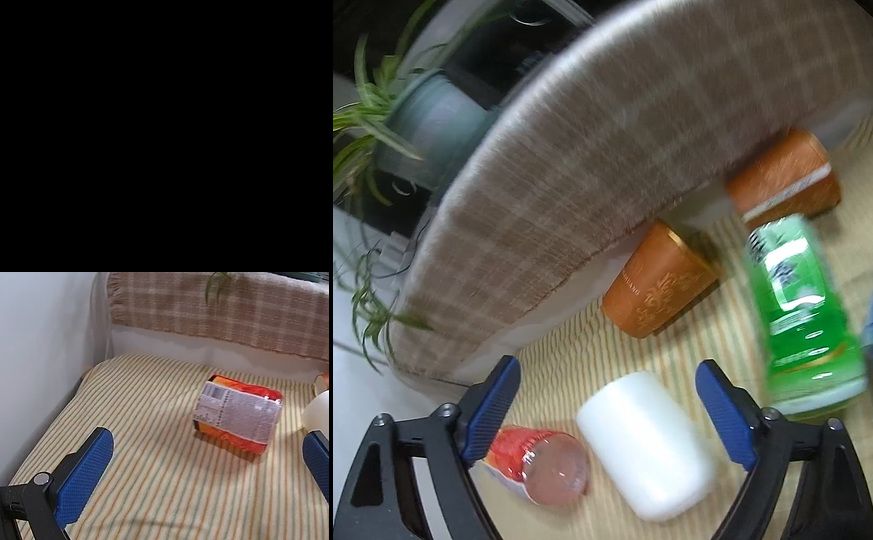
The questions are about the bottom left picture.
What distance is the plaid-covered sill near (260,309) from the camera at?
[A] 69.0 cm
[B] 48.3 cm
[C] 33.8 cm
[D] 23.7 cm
[C] 33.8 cm
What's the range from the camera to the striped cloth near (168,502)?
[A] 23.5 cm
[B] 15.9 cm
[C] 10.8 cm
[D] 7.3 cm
[A] 23.5 cm
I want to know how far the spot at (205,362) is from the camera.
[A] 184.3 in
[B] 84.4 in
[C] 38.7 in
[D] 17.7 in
[D] 17.7 in
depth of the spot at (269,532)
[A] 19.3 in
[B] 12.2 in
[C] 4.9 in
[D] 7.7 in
[D] 7.7 in
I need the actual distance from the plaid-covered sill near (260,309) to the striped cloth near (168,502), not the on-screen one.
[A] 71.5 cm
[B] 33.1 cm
[B] 33.1 cm
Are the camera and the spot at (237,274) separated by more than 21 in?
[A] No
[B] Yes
[A] No
